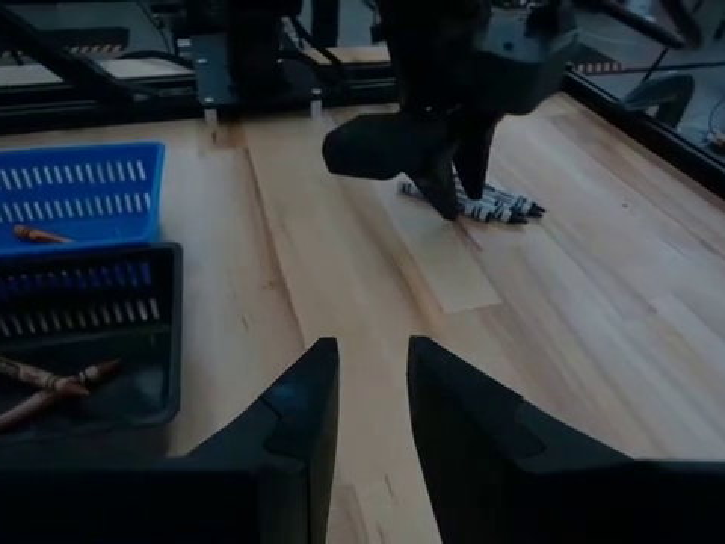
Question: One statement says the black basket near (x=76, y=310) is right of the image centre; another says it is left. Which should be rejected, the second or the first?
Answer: The first

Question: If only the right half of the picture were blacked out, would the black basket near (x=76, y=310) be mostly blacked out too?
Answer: No

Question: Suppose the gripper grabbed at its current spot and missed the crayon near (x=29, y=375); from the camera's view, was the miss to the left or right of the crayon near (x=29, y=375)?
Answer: Right

